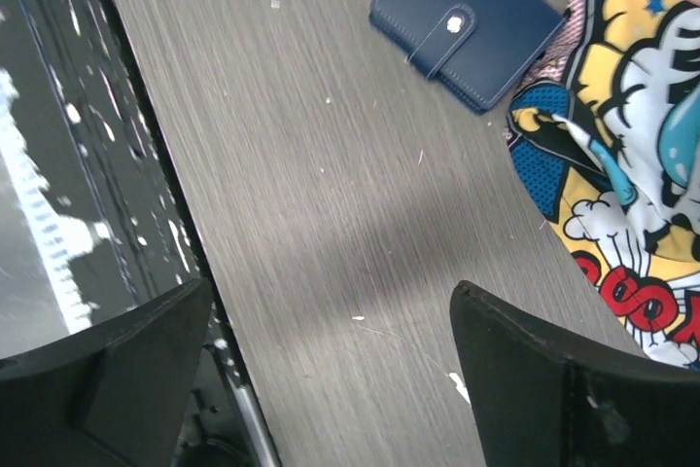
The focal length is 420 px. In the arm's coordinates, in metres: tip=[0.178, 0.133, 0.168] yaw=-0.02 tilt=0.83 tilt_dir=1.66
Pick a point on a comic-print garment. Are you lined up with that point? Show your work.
Comic-print garment: pixel (630, 114)
Where the gripper would land if lowered straight down: (356, 252)
Gap right in the picture ~ 0.164 m
Gap up in the picture ~ 0.086 m
Picture right, in the arm's axes = (cos(yaw), sin(yaw)) = (cos(-0.02), sin(-0.02)) = (1.000, -0.020)
Picture up, in the arm's axes = (-sin(yaw), cos(yaw)) = (0.020, 1.000)
Move = gap right * picture right + gap up * picture up = 0.164 * (1.000, -0.020) + 0.086 * (0.020, 1.000) = (0.166, 0.083) m
Goal = tip + move = (0.178, 0.133) + (0.166, 0.083) = (0.344, 0.216) m
Length of the move = sqrt(0.166**2 + 0.083**2) = 0.186 m
Lined up (within 0.02 m)? 0.186 >= 0.02, so no
